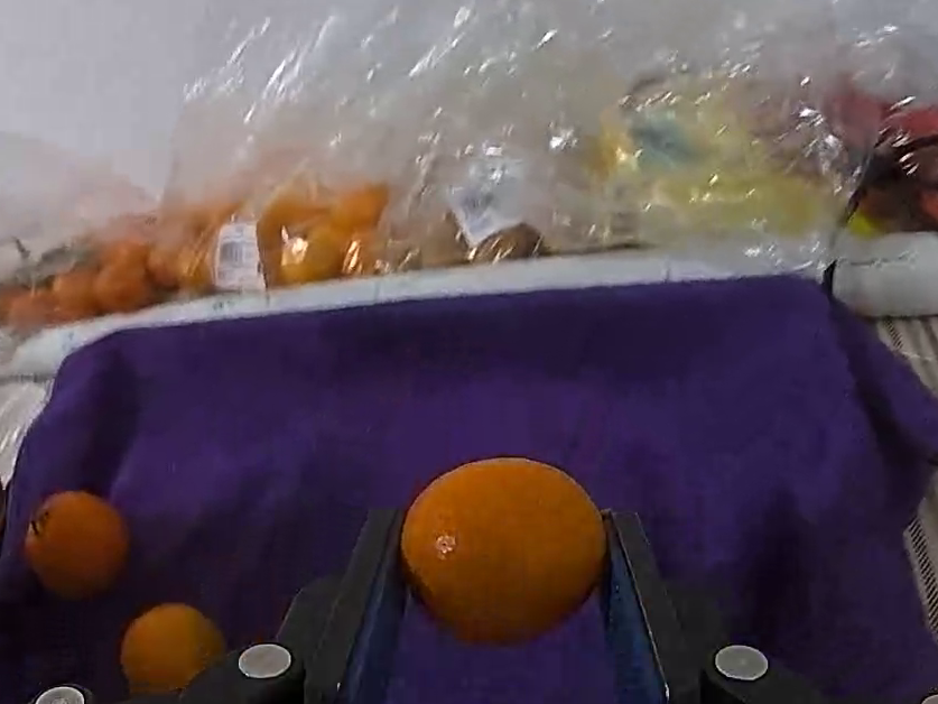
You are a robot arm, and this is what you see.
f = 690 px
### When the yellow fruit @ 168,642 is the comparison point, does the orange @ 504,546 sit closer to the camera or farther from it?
closer

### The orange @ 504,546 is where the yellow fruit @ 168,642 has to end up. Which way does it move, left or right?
right

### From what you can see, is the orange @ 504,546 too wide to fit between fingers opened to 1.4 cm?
yes

